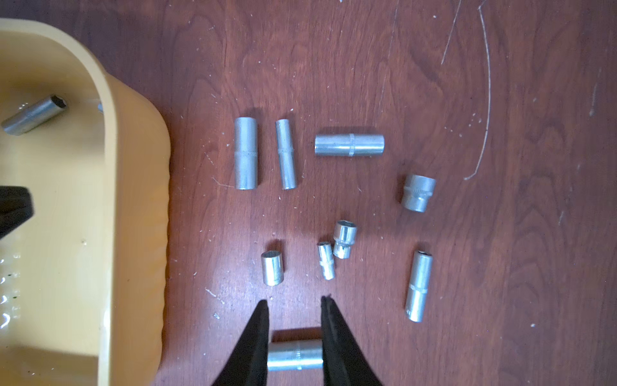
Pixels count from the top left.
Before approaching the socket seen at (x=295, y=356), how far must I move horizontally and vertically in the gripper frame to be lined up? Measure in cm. 0.5 centimeters to the left and 8.0 centimeters down
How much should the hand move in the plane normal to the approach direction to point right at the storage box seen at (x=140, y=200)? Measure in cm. 9.6 centimeters to the left and 2.5 centimeters up
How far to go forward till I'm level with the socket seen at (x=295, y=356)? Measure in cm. 2.7 centimeters
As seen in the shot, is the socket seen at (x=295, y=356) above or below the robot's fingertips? below
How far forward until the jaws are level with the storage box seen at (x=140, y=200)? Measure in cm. 5.0 centimeters
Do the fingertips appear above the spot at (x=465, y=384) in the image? yes
